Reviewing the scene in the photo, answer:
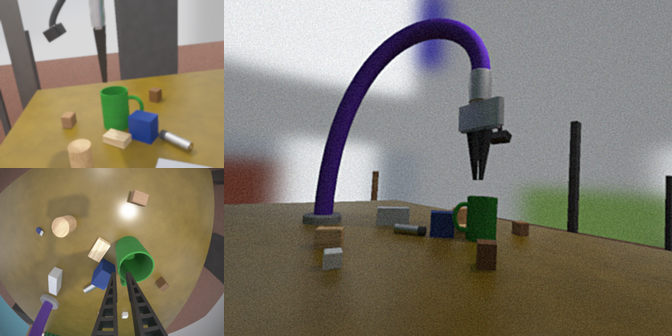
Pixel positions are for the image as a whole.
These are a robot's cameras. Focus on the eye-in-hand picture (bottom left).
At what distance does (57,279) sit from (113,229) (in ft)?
0.677

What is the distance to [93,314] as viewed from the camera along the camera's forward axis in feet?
1.244

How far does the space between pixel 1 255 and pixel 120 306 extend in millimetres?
595

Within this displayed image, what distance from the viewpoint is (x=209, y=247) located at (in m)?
0.853

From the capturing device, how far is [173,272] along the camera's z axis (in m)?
0.289

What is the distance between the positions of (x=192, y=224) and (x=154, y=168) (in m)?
0.192

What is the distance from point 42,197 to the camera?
0.185 m

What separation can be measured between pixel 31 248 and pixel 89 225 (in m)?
0.211

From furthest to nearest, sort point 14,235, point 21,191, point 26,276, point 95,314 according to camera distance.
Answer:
point 95,314 > point 26,276 > point 14,235 > point 21,191

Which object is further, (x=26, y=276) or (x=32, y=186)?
(x=26, y=276)

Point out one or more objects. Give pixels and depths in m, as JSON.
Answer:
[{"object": "block", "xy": [99, 249], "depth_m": 0.232}, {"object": "plug", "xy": [40, 231], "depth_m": 0.213}, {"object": "mug", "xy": [133, 261], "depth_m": 0.244}, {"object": "cylinder", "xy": [63, 225], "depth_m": 0.176}, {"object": "battery", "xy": [89, 288], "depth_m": 0.281}]

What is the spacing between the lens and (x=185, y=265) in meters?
0.279

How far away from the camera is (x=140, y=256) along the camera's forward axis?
0.233m

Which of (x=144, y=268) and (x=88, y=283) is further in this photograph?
(x=88, y=283)

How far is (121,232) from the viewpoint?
0.761ft

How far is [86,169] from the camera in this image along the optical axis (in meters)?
0.165

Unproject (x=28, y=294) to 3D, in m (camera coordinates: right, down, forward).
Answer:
(-0.424, 0.217, 0.344)

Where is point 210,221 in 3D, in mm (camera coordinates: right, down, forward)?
(349, -107, 211)
